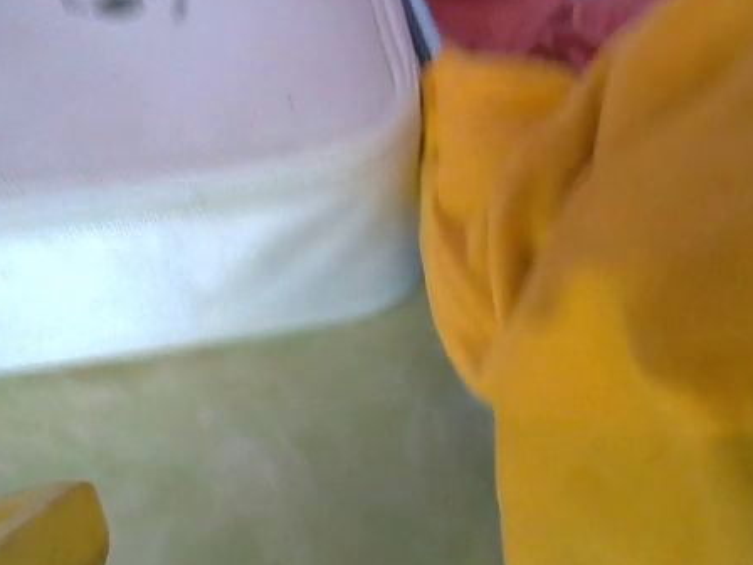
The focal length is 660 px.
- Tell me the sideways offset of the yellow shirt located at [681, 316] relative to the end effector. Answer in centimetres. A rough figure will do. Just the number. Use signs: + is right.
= +4
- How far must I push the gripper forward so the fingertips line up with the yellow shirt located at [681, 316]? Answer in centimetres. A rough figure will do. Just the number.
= 3
